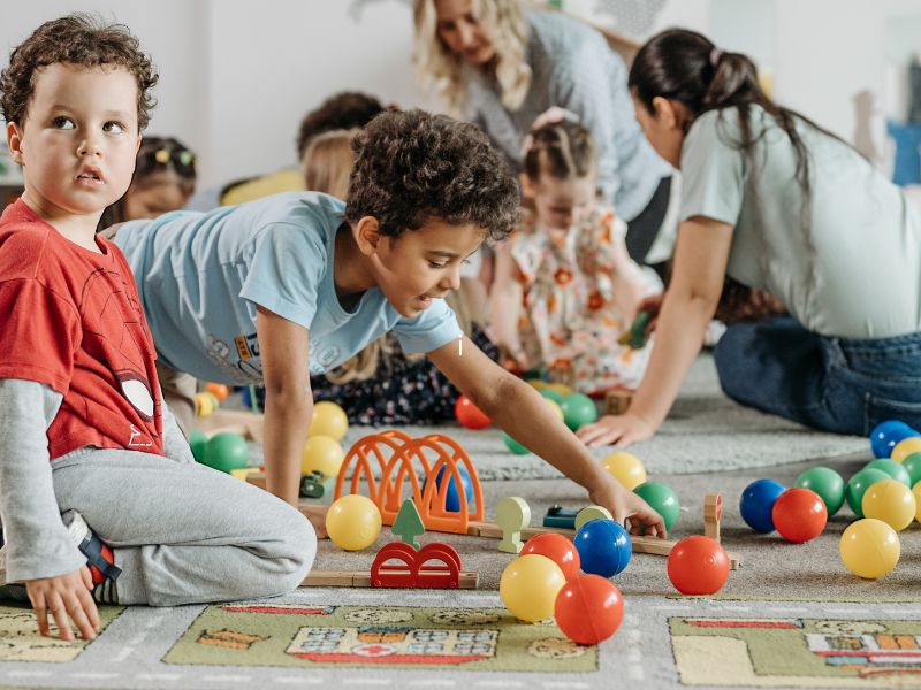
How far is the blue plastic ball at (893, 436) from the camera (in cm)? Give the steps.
Opposite edges: (872, 455), (912, 428)
Real size: about 8.4 cm
Size in the image = sqrt((912 - 872)^2 + (455 - 428)^2) = 48 px
Focal length: about 1170 px
Depth = focal length * real size / size in the image = 1170 * 8.4 / 48 = 204.8 cm
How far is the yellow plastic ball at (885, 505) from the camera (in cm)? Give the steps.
Opposite edges: (864, 493), (915, 515)
Real size: about 7.4 cm
Size in the image = sqrt((915 - 864)^2 + (515 - 493)^2) = 56 px
Depth = focal length * real size / size in the image = 1170 * 7.4 / 56 = 154.6 cm
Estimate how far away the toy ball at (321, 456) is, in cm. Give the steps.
Opposite edges: (302, 454), (345, 454)
Real size: about 6.9 cm
Size in the image = 345 - 302 = 43 px
Depth = focal length * real size / size in the image = 1170 * 6.9 / 43 = 187.7 cm
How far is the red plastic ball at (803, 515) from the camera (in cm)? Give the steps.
Opposite edges: (799, 487), (799, 543)
Real size: about 7.2 cm
Size in the image = 543 - 487 = 56 px
Depth = focal length * real size / size in the image = 1170 * 7.2 / 56 = 150.4 cm
